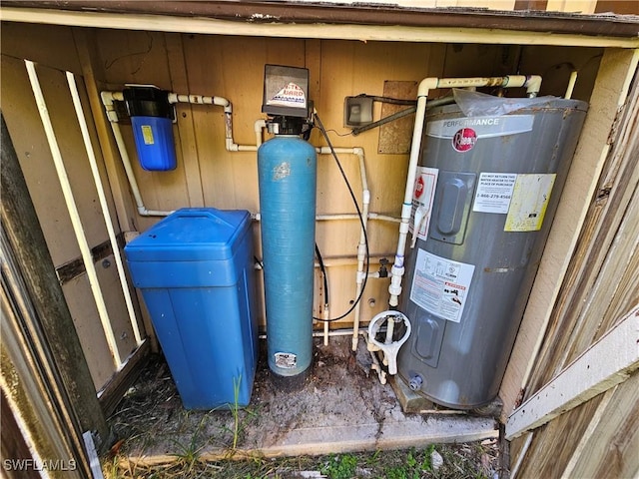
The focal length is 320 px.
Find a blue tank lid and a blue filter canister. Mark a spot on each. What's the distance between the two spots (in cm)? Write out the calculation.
Blue tank lid: pixel (191, 236), depth ≈ 108.3 cm
Blue filter canister: pixel (152, 127), depth ≈ 120.1 cm
Offset across the image ≈ 45.7 cm
Depth offset = 120.1 − 108.3 = 11.8 cm
Straight-line distance = √(offset across the image² + depth offset²) = √(45.7² + 11.8²) = 47.2 cm
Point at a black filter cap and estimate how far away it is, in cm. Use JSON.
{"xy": [148, 102], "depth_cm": 117.8}
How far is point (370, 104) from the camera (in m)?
1.35
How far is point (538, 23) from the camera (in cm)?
82.4
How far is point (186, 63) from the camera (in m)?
1.27
